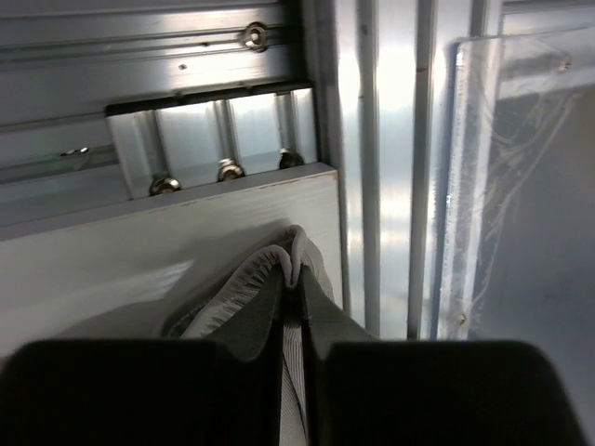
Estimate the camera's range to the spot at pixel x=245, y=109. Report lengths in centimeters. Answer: It's about 16 cm away.
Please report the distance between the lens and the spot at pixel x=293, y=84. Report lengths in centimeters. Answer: 17 cm from the camera.
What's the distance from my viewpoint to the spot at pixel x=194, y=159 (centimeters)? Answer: Estimated at 16 cm.
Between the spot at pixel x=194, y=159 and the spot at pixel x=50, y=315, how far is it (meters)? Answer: Estimated: 0.08 m.
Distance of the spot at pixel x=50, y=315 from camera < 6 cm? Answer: no
